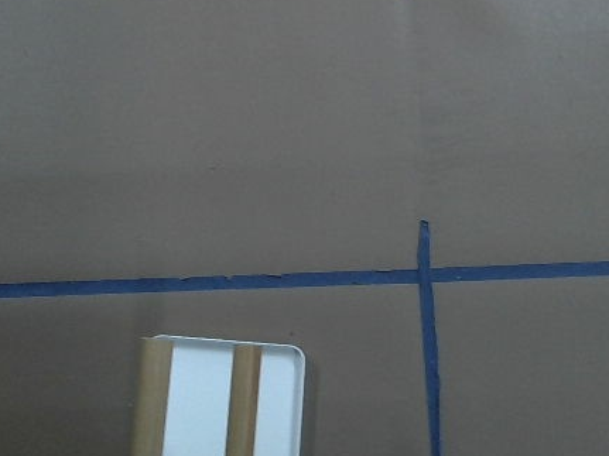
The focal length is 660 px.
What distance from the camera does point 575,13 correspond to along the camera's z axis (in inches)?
19.13

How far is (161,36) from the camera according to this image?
19.16 inches

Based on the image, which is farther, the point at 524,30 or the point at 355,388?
the point at 524,30

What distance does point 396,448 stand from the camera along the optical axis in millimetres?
428

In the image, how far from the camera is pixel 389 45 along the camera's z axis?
48.3cm

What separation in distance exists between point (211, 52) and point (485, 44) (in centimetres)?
19.7

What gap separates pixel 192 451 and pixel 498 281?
0.770 feet

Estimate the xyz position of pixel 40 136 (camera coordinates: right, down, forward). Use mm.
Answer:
(-191, -66, 473)

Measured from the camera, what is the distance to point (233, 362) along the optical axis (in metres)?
0.336

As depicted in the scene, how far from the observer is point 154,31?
0.487 m

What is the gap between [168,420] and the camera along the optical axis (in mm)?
432

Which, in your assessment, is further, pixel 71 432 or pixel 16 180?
pixel 16 180

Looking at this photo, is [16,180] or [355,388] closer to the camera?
[355,388]

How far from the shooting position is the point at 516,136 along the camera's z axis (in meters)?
0.469

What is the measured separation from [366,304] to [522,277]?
0.107 metres

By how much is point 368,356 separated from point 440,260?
8.2cm

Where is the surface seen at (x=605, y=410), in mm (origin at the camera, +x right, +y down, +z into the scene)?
(198, 120, 432)

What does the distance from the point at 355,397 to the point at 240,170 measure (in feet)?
0.578

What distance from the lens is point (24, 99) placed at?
1.569 feet

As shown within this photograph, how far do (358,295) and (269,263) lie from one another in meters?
0.065

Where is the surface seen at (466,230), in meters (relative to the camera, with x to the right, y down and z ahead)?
(0.111, 0.002, 0.456)
